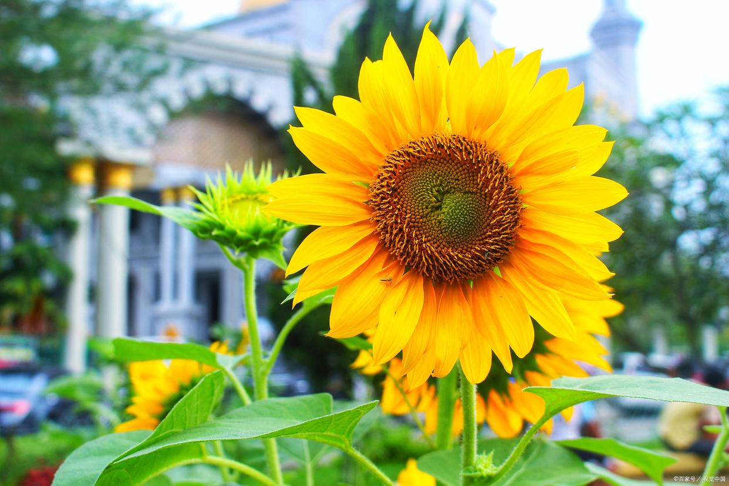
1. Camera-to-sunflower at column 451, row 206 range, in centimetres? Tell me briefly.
Depth: 51.4 cm.
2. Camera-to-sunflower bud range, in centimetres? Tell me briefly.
Depth: 58.9 cm.
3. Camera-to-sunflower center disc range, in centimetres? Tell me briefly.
Depth: 51.3 cm.
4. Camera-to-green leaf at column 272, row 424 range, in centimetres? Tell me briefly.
Depth: 45.6 cm.
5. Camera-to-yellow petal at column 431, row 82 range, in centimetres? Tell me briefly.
Depth: 50.2 cm.
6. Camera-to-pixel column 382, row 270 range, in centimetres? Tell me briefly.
Depth: 50.3 cm.
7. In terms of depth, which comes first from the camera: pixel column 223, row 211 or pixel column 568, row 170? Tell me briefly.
That would be pixel column 568, row 170.
